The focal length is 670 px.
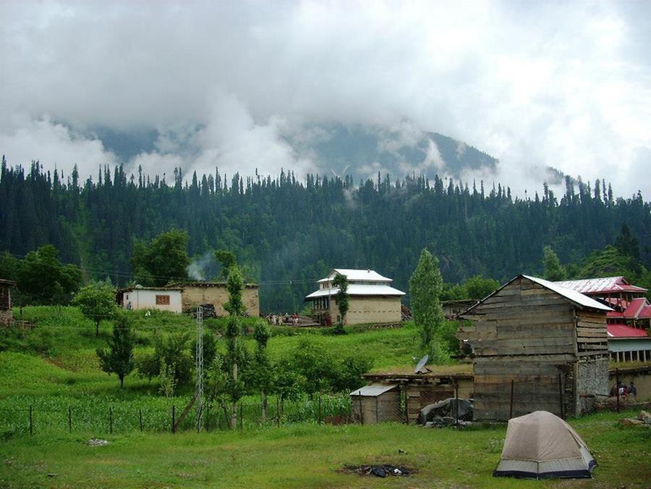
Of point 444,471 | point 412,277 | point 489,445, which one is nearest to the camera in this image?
point 444,471

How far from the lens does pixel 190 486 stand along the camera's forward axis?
57.1 feet

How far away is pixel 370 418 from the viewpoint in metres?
33.8

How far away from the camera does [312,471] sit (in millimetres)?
19719

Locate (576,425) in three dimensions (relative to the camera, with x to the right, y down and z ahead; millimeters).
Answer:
(9864, 7117, 26453)

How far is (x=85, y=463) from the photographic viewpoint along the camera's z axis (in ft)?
73.5

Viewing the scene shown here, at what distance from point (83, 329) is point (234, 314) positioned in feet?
88.2

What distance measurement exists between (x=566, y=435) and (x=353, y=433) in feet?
39.2

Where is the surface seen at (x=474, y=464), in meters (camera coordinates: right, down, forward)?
(4.41, 6.52, 19.94)

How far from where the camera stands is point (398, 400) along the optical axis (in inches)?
1369

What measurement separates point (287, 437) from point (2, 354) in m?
29.3

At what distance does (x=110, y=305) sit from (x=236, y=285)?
27.4 meters

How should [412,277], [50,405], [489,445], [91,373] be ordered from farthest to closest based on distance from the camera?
[412,277], [91,373], [50,405], [489,445]

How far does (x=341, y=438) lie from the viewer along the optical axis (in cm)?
2719

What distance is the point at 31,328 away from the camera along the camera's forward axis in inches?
2199

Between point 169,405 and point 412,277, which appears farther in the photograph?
point 412,277

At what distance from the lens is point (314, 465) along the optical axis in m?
20.8

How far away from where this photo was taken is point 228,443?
2731cm

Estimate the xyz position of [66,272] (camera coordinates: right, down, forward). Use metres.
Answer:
(-29.22, 3.10, 75.75)

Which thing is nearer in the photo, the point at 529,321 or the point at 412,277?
the point at 529,321

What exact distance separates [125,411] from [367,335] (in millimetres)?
35548

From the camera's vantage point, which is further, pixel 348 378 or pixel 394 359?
pixel 394 359

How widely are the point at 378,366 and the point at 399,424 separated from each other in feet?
64.1
